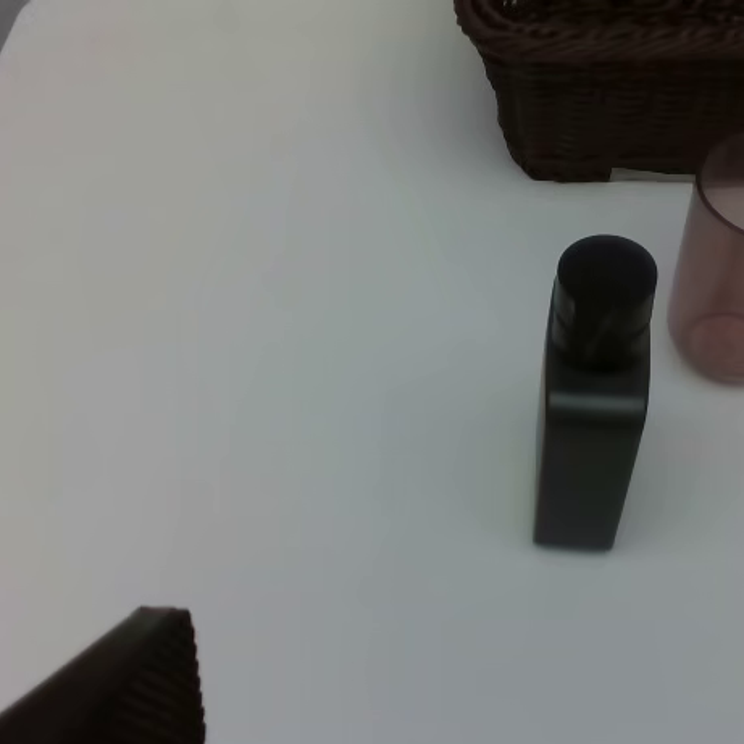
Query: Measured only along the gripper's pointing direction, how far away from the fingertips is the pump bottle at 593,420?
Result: 184 mm
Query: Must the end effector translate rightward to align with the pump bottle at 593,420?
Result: yes
